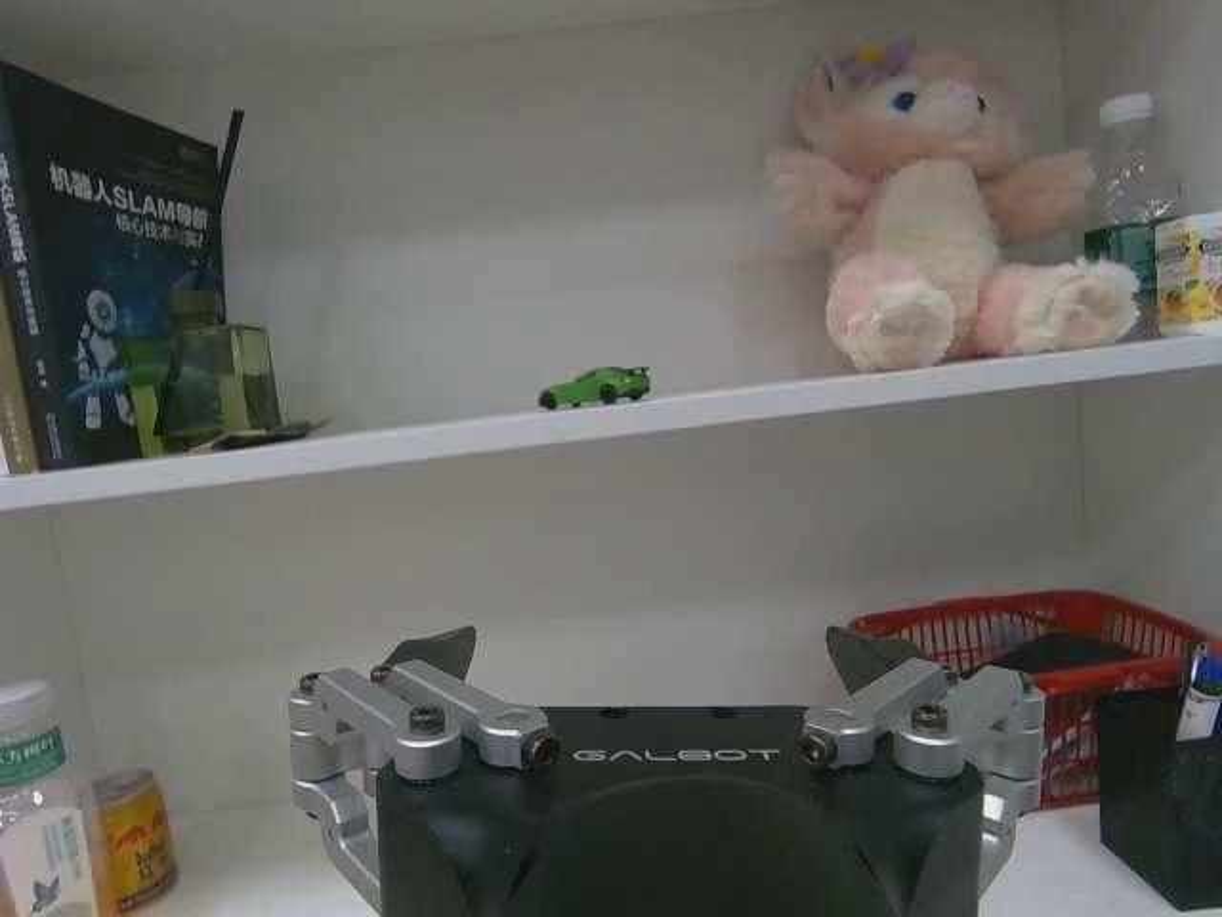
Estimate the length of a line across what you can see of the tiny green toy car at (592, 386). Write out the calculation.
Real size: about 7.8 cm
Opposite edges: (541, 393), (649, 380)
Apparent size = sqrt((649 - 541)^2 + (393 - 380)^2) = 109 px
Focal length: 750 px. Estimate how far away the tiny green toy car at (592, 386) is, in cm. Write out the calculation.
Distance = focal length * real size / apparent size = 750 * 7.8 / 109 = 53.7 cm
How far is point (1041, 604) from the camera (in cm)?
70.9
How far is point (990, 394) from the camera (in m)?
0.699
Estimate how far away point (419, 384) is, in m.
0.679
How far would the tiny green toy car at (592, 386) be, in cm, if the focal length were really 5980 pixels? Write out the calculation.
Distance = focal length * real size / apparent size = 5980 * 7.8 / 109 = 427.9 cm
